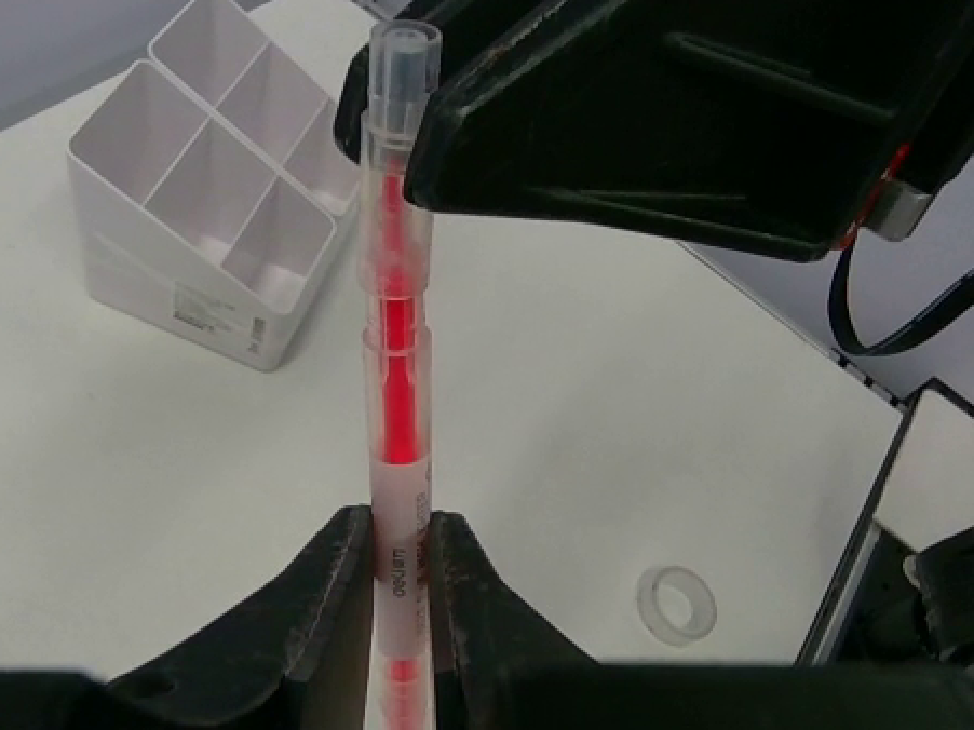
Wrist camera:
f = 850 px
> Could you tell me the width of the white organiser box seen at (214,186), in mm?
175mm.
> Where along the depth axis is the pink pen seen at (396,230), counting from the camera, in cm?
10.7cm.
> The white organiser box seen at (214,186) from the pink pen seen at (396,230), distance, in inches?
20.4in.
